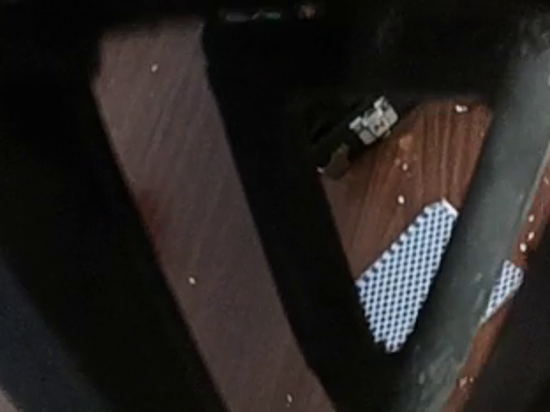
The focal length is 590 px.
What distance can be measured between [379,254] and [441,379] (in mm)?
234

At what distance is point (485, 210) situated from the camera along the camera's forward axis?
9.4 cm

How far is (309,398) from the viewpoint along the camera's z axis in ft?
1.033

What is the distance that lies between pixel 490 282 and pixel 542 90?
0.034m

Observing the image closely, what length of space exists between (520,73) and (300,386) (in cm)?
26.1

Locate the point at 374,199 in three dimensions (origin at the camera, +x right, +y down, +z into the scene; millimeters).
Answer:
(59, -4, 346)

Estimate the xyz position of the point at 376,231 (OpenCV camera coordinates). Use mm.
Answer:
(58, 15, 337)

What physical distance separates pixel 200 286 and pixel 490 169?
0.314 meters

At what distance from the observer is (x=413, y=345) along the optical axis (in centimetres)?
9.8

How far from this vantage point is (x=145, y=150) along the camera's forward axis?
48.1 cm

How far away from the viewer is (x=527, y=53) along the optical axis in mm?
92

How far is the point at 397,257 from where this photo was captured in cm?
29.2

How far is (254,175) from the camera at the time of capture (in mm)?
101

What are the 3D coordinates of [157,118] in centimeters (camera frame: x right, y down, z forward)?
(-9.9, -7.2, 49.1)

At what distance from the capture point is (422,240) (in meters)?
0.289

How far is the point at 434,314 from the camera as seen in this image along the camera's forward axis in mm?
97
